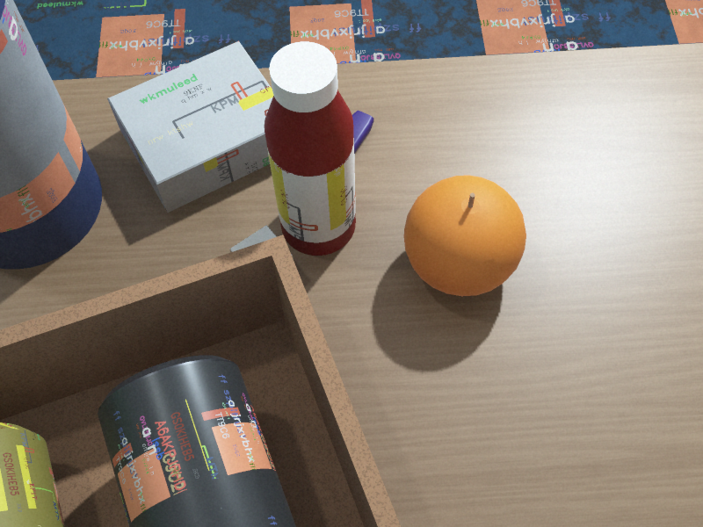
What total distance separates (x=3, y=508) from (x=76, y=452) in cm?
7.7

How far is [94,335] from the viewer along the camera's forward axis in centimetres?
40.5

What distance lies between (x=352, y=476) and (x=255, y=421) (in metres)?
0.049

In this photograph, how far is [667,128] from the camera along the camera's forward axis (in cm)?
52.7

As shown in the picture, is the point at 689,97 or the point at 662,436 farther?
the point at 689,97

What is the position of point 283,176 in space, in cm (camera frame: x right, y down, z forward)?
(-3.4, -4.3, 42.6)

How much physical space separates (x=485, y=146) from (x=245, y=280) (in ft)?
0.620

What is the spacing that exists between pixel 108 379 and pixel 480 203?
0.696 ft

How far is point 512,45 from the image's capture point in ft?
4.858

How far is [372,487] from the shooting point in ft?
1.149

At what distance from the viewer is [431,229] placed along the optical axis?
43.4 cm

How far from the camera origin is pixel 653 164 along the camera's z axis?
51.4 cm

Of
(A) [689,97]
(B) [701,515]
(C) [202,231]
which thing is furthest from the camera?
(A) [689,97]

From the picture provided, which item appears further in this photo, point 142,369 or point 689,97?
point 689,97

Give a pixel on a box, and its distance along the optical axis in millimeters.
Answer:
(198,125), 495 millimeters

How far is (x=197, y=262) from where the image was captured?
1.599ft

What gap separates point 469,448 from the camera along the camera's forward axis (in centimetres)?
43.4

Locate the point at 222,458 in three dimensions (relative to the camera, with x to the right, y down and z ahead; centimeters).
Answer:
(-5.3, 8.0, 35.2)
